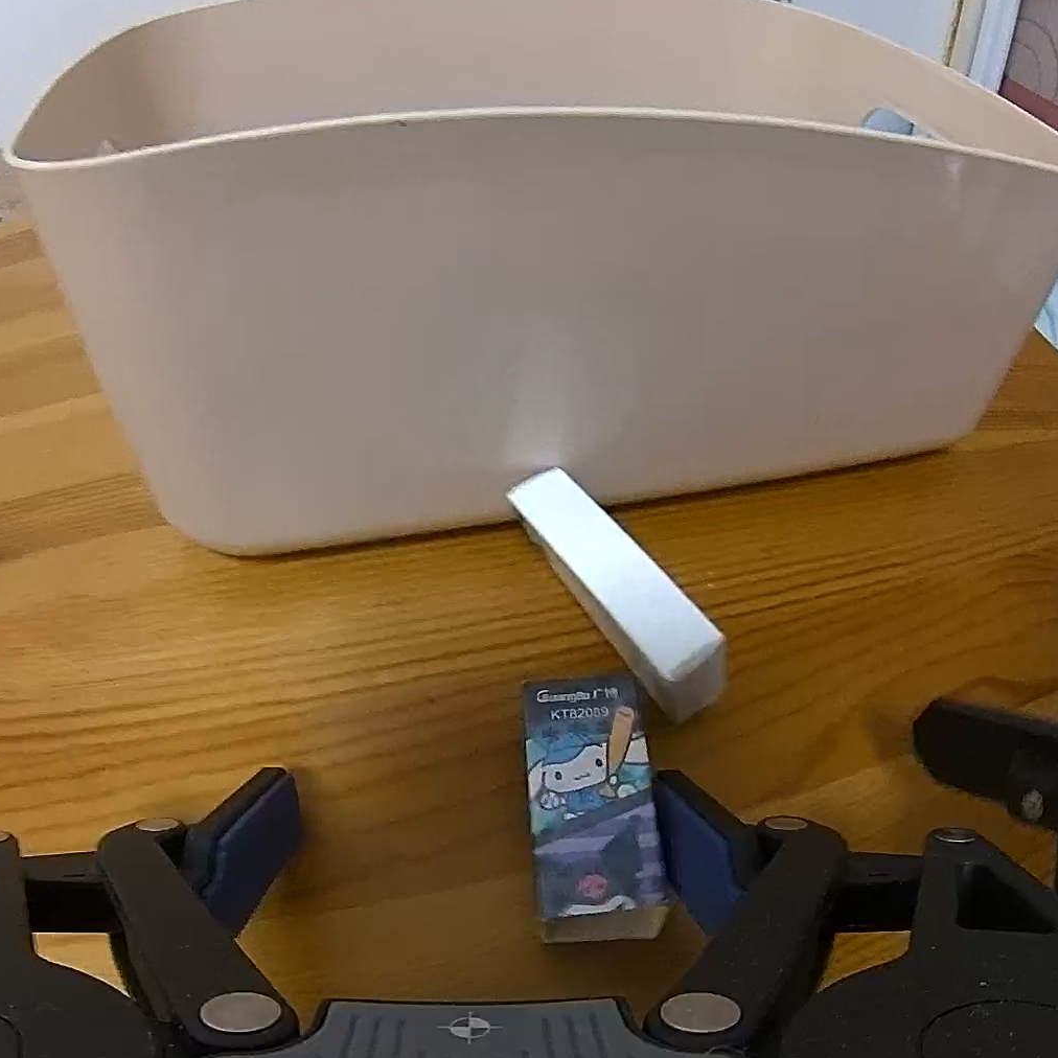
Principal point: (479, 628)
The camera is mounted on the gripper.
Assuming the axes x right, y down, z forward, what is the location of the small cartoon-printed rectangular eraser in cm relative to the camera?
[2.2, 3.8, 13.4]
